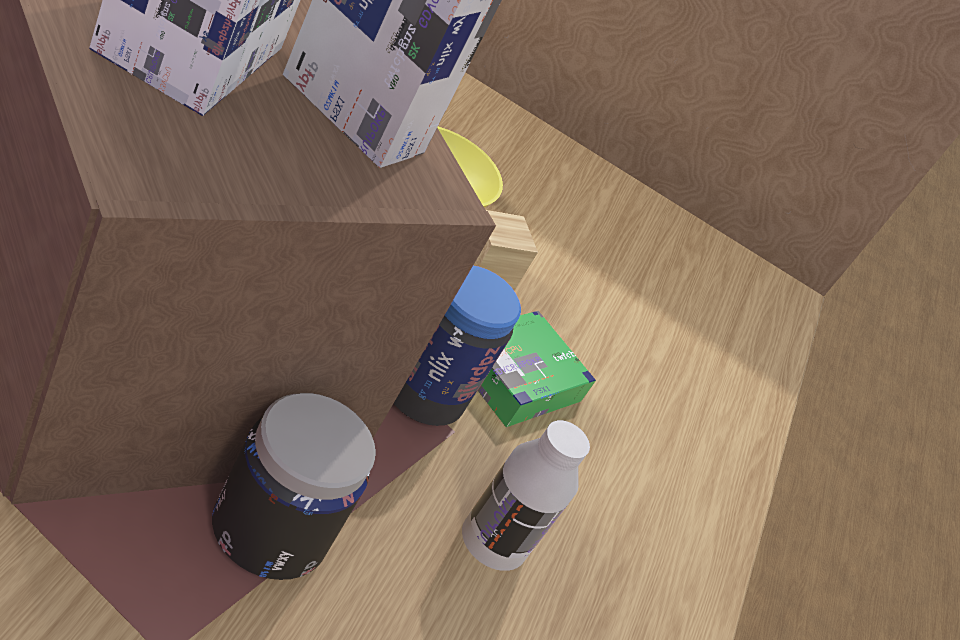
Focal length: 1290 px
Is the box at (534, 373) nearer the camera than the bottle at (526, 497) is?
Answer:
no
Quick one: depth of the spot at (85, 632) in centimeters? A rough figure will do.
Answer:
71 cm
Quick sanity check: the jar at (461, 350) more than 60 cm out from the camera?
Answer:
yes
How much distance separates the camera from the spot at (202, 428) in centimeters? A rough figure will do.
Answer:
76 cm
